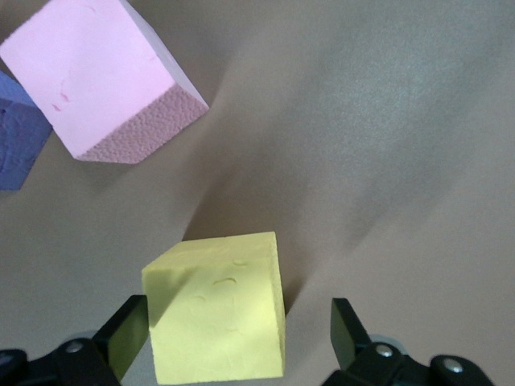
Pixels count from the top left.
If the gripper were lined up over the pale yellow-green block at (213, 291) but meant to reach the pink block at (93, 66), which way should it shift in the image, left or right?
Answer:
left
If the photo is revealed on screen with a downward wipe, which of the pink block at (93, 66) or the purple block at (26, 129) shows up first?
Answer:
the pink block
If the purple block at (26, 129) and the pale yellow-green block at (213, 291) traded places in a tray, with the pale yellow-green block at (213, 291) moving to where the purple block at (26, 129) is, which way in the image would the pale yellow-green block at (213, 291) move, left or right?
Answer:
left
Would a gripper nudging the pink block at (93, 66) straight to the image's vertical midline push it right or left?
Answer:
right
